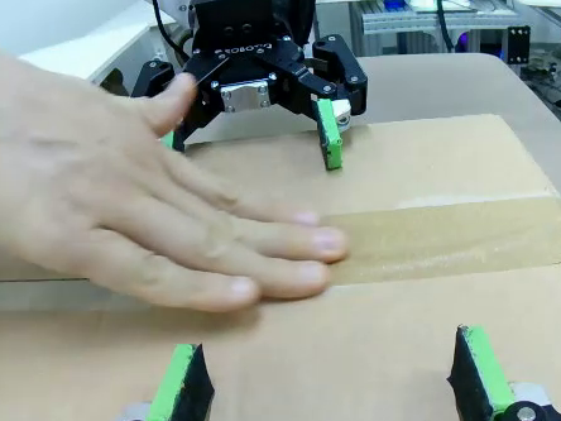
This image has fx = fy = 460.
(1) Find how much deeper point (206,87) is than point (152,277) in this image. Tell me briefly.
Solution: Looks like 4.7in.
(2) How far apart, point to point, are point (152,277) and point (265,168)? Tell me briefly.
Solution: ~4.6in
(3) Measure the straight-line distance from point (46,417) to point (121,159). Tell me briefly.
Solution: I'd say 4.1in.
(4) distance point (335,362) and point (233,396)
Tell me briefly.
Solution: Best guess: 1.4in.
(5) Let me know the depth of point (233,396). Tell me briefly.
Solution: Close to 5.6in.
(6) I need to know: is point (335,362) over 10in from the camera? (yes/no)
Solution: no
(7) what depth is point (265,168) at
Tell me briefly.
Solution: Maybe 10.5in.
